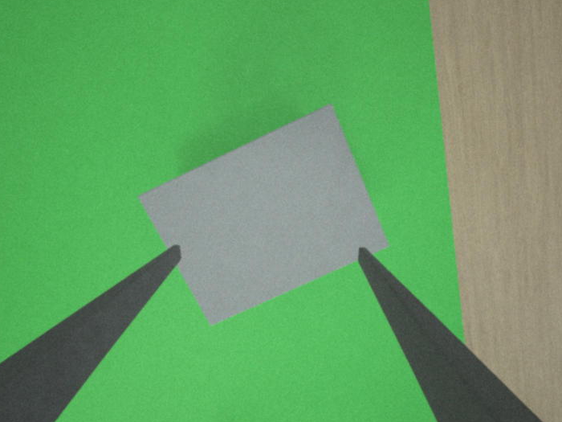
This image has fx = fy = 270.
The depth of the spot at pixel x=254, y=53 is 287 mm.
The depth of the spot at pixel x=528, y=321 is 1113 mm.
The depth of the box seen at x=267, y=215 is 219 mm.
